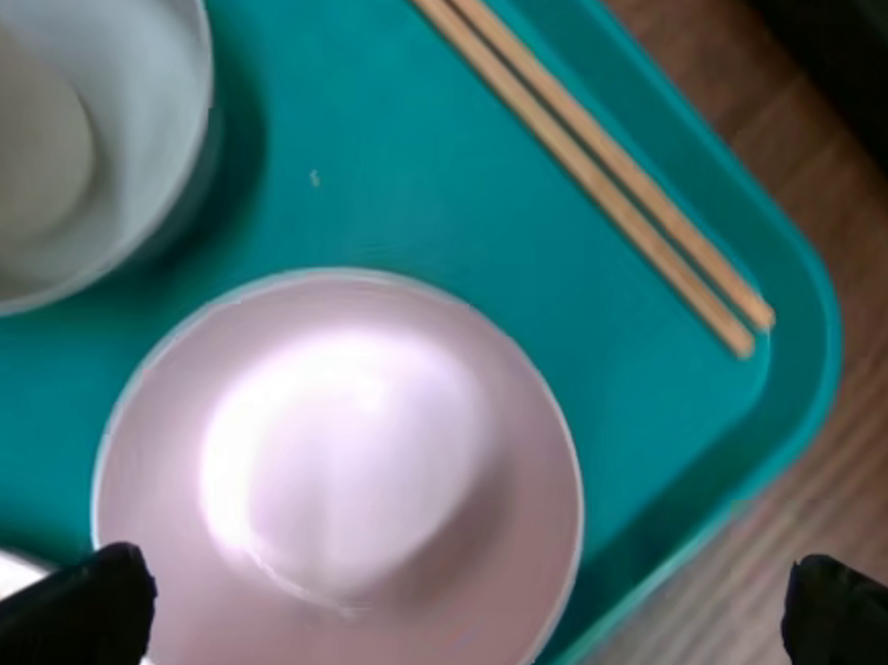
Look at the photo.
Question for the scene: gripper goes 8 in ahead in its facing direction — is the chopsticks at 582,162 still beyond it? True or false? false
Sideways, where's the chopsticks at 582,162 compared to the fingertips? right: 0.036 m
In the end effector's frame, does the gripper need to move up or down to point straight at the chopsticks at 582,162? up
